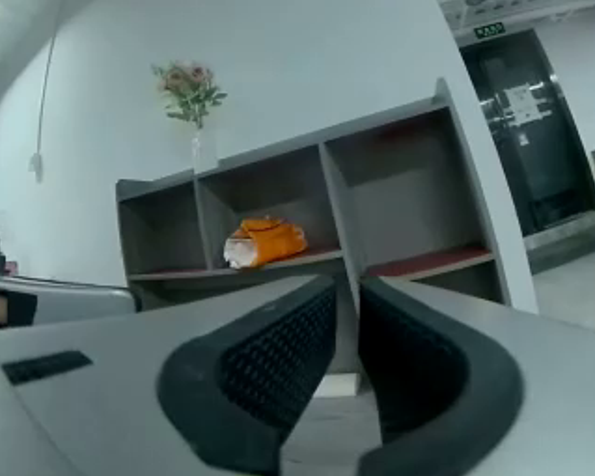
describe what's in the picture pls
A tilted view past two dark gripper fingers shows a grey cubby shelf with an orange and white bundle inside, a vase of flowers on top, and a dark door to the right.
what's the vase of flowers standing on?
On top of the grey shelf unit
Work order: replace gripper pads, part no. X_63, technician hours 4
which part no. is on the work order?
The part number is X_63.
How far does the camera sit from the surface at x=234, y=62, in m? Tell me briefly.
0.731 m or so.
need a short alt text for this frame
Wrist camera view of a grey shelf unit in a room, with the gripper's dark fingers in front.
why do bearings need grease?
Grease cuts friction and wear between the moving parts and helps keep dirt and moisture out.
